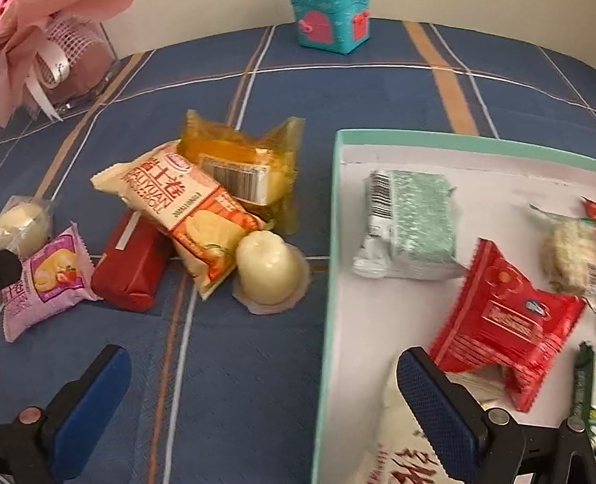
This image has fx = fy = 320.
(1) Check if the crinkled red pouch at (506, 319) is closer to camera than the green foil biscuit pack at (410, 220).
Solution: Yes.
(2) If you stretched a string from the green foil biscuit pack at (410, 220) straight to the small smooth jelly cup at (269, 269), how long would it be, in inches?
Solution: Estimated: 3.2 in.
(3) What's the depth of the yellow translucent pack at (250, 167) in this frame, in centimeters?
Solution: I'd estimate 18.2 cm.
